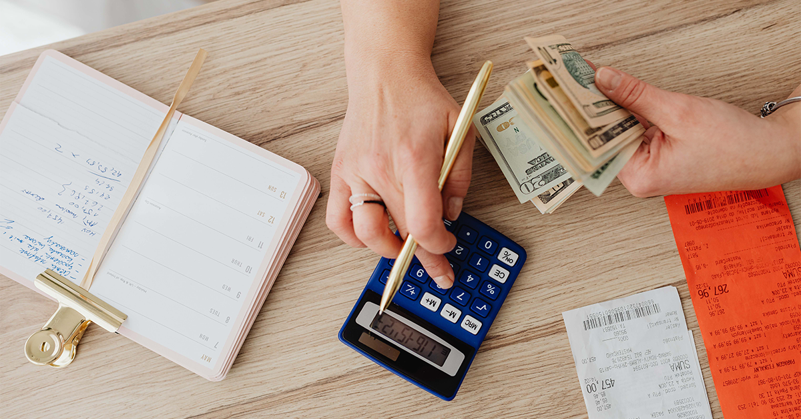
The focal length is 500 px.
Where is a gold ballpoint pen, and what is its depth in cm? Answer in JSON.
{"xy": [443, 176], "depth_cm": 27.7}
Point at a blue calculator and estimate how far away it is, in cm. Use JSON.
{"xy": [436, 311], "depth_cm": 32.0}
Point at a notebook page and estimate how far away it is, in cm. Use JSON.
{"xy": [197, 245], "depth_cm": 31.8}
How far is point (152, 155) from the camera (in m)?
0.325
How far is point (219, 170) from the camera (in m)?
0.323
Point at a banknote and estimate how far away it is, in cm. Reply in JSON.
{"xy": [568, 138], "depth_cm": 25.5}
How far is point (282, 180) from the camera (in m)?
0.320
